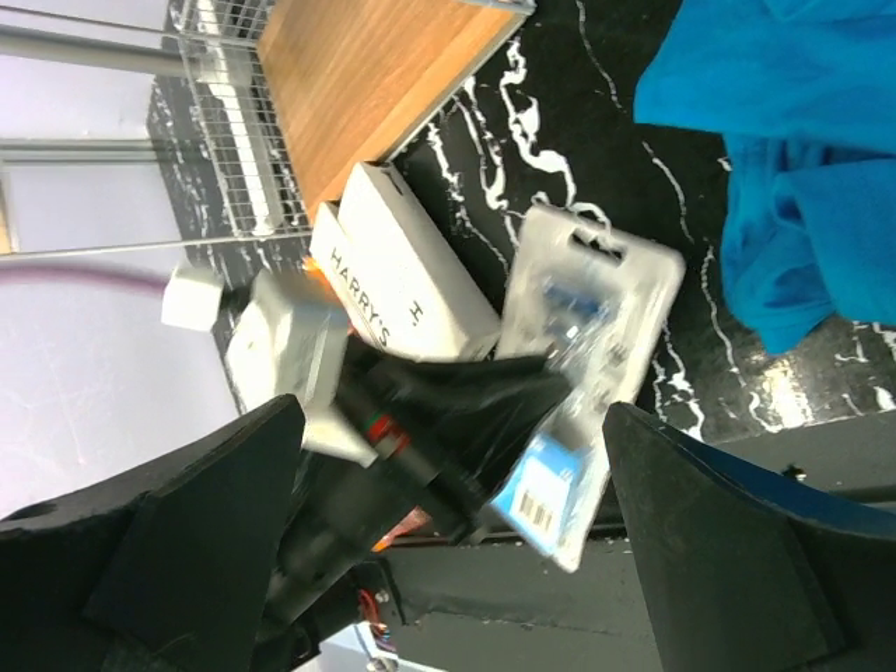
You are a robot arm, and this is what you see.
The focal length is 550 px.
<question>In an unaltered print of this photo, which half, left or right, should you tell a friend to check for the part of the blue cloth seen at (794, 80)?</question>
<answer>right</answer>
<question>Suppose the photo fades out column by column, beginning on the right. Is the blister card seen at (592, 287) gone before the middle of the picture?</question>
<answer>yes</answer>
